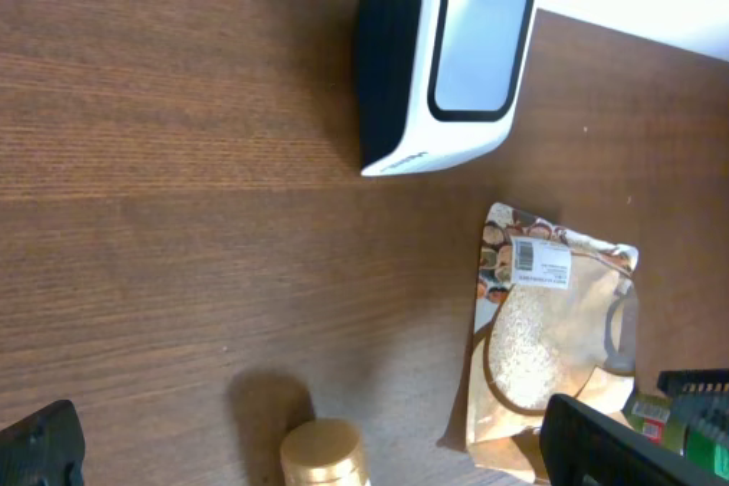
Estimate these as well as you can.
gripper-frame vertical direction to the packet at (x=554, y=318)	down
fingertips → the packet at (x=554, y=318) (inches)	13.1
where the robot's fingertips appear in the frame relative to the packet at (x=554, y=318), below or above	below
